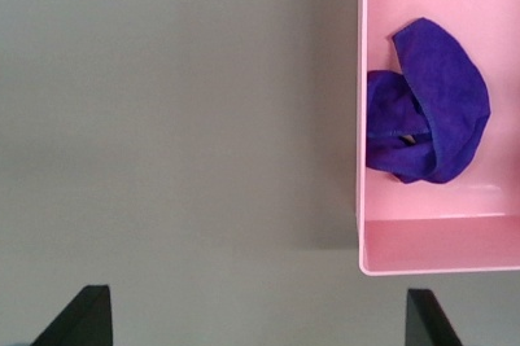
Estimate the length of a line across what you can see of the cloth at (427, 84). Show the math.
True size ≈ 17.6 cm
Edge pixels: (427, 18), (427, 180)
Size in pixels = 180 − 18 = 162 px
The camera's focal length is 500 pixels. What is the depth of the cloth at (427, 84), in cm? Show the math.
Depth = focal length × true size / size in pixels = 500 × 17.6 / 162 = 54.3 cm
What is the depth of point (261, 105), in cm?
57.8
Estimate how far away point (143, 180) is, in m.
0.602
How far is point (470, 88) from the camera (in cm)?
53.8
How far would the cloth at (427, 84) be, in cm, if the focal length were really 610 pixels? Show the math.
Depth = focal length × true size / size in pixels = 610 × 17.6 / 162 = 66.3 cm
